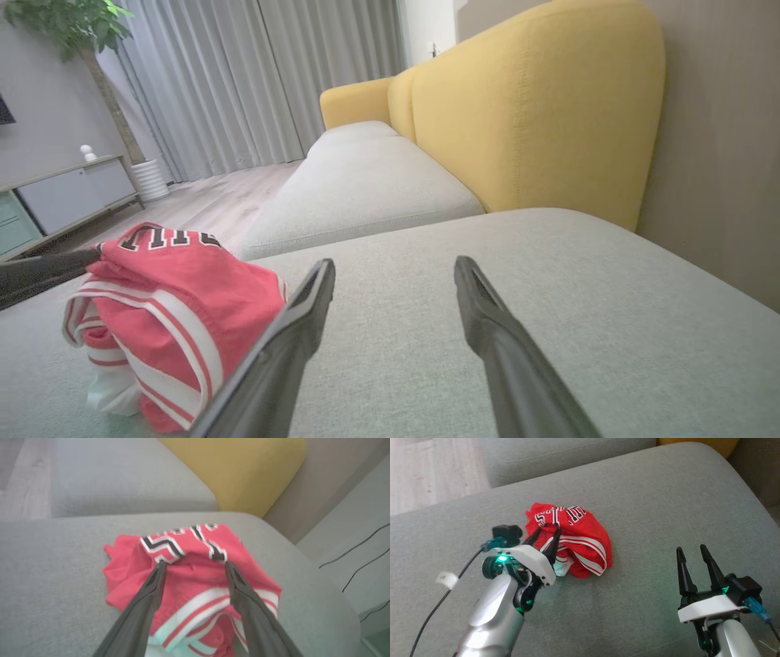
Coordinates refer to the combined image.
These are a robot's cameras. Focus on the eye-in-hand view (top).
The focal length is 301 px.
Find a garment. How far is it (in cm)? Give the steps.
Position in the image: (176, 292)
Edge pixels: (106, 412), (211, 236)
Size in the image = √((211 − 106)² + (412 − 236)²) = 205 px
Physical size ≈ 15.0 cm
Depth = focal length × physical size / size in the image = 301 × 15.0 / 205 = 22.0 cm
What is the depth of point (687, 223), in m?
0.531
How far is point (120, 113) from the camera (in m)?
2.702
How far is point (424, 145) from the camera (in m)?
1.362
